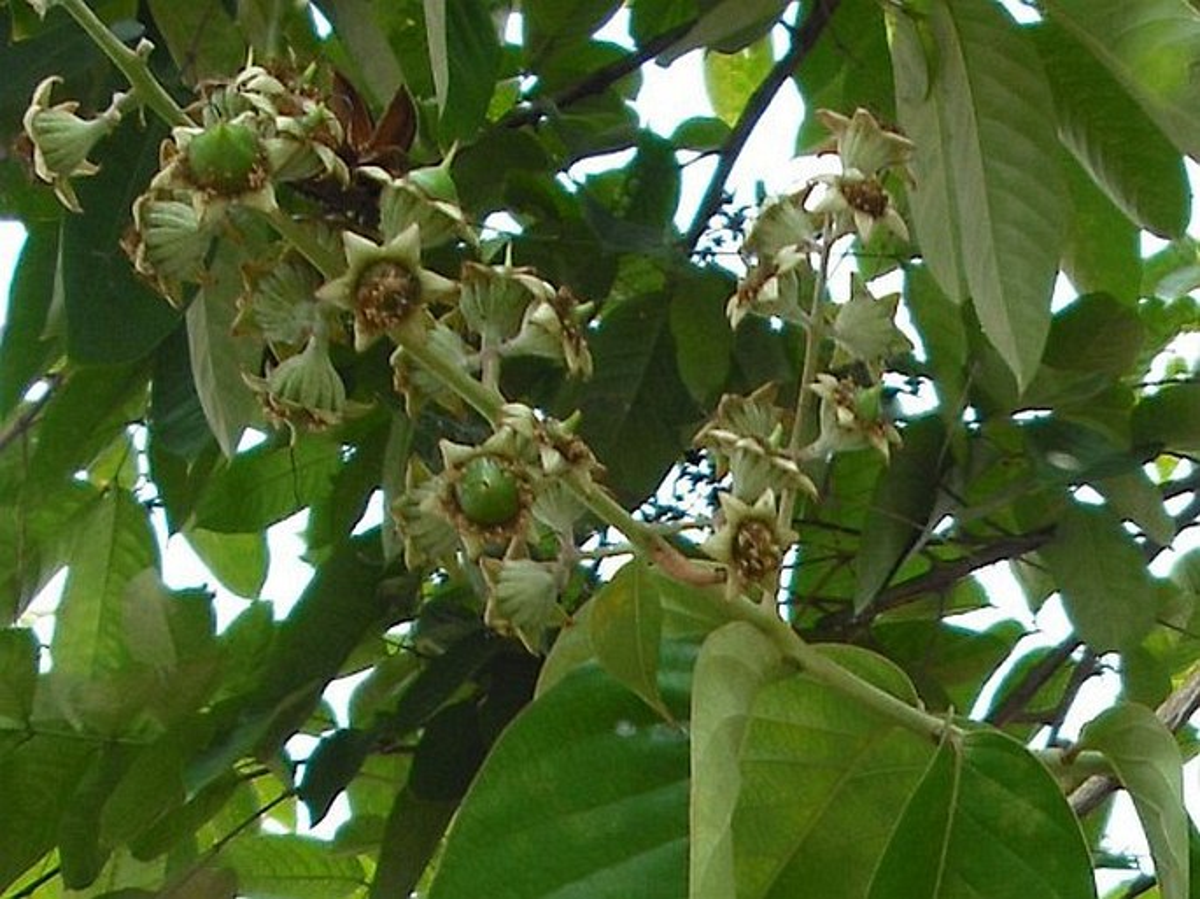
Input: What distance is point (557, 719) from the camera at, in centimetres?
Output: 49.2
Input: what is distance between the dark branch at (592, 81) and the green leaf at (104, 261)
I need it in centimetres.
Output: 14.3
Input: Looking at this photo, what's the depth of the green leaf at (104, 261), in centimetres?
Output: 60.6
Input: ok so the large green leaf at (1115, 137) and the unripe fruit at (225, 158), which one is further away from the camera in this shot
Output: large green leaf
